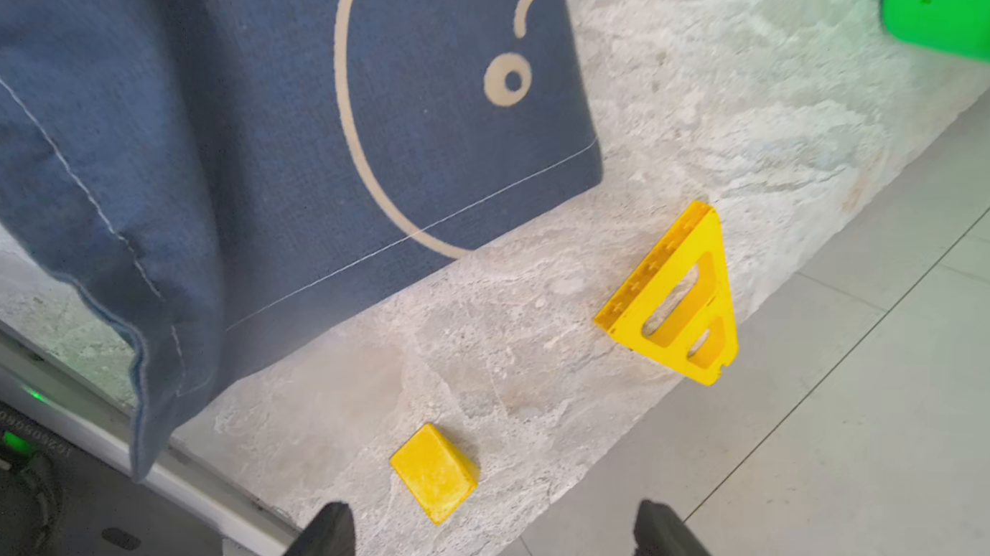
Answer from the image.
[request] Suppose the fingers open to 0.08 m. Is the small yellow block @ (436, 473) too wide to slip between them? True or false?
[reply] false
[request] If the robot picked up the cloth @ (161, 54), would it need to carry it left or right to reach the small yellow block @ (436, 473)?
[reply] right
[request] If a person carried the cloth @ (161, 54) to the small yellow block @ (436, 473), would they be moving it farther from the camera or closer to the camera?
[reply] farther
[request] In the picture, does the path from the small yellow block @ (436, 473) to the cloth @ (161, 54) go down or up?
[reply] up
